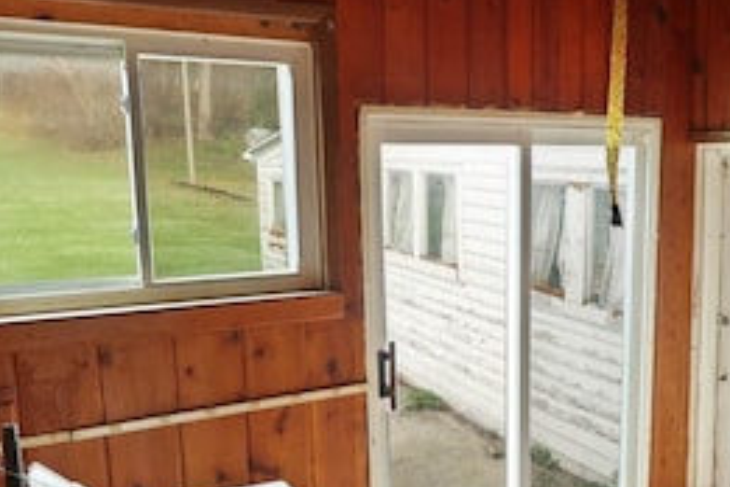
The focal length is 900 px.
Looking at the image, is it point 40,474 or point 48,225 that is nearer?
point 40,474

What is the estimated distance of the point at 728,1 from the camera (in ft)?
13.1

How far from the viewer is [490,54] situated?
3.68m

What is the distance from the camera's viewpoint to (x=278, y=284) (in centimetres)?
344

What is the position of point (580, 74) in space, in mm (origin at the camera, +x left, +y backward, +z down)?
(-931, -3877, -720)

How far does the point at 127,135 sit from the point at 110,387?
826 mm

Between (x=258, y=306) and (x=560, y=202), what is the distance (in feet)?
8.22

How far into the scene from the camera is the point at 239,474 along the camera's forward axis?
3342 mm

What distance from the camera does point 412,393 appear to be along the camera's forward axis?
21.9 feet

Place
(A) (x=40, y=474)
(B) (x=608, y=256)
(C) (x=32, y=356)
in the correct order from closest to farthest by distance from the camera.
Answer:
(A) (x=40, y=474), (C) (x=32, y=356), (B) (x=608, y=256)

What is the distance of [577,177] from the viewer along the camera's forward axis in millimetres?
5060

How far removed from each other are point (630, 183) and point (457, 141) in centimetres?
107

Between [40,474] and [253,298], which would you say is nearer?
[40,474]

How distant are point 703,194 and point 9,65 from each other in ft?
9.61

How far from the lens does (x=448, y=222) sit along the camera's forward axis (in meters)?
5.82

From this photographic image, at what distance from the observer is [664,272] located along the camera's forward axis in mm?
4192

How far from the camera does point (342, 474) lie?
11.5ft

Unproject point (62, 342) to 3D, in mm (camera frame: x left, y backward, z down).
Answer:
(926, -3041, 327)

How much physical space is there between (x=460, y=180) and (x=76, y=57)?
283 cm

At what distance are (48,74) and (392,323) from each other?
13.2ft

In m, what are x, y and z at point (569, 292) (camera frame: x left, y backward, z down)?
(-1.20, -5.18, 0.28)

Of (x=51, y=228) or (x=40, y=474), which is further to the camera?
(x=51, y=228)

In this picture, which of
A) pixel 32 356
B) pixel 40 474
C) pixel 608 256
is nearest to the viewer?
pixel 40 474
